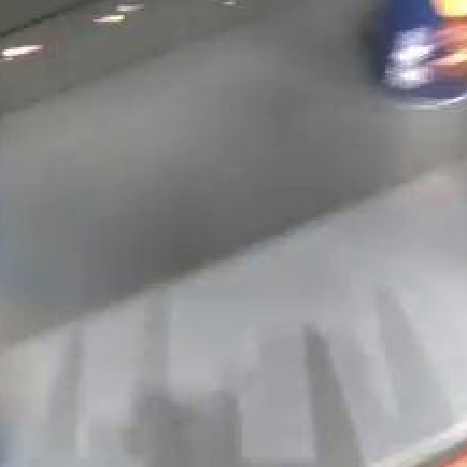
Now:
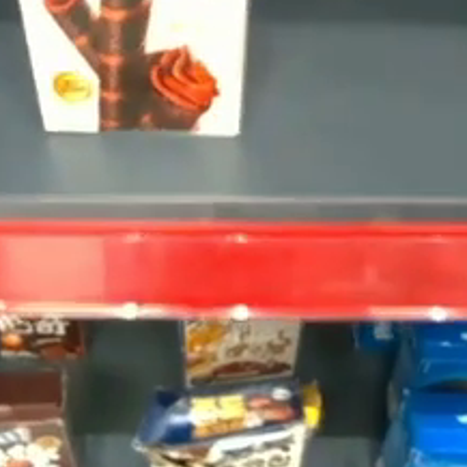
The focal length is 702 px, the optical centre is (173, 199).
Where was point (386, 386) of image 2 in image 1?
hidden
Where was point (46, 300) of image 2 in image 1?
out of view
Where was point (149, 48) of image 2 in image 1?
out of view
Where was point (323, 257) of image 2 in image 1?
out of view
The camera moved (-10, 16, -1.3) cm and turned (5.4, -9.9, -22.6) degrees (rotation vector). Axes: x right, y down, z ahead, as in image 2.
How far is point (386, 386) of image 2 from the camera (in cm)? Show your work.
In image 1: hidden, so can't triangulate
Estimated depth ~ 62.6 cm
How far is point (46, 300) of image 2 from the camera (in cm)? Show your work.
In image 1: out of view, so can't triangulate
Estimated depth ~ 26.7 cm
